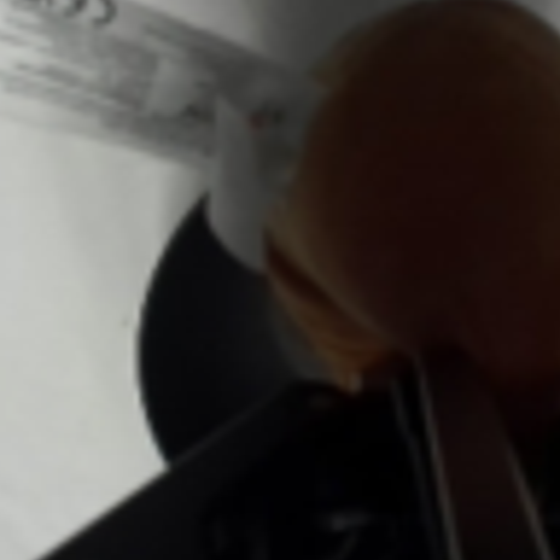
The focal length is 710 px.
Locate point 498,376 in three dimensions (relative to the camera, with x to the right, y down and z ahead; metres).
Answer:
(0.036, 0.016, 0.115)

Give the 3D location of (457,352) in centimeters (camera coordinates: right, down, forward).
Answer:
(2.9, 1.2, 11.5)

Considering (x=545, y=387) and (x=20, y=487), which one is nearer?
(x=545, y=387)

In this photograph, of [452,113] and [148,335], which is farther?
[148,335]

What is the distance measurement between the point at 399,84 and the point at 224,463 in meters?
0.072

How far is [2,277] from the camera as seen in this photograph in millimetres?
304

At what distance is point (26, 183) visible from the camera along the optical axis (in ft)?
0.955

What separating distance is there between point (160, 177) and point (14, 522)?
180mm

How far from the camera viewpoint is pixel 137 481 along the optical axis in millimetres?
331

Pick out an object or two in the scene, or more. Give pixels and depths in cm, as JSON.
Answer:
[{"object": "potato", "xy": [463, 189], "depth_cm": 11.9}]

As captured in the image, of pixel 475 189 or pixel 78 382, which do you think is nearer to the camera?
pixel 475 189

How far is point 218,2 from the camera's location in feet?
0.864

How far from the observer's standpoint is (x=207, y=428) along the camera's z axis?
0.889ft

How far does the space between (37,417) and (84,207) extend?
0.328 feet

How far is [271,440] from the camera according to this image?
10.4cm

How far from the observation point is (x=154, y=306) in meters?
0.238

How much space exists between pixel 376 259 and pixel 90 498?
0.260 meters

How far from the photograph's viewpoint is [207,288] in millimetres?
266
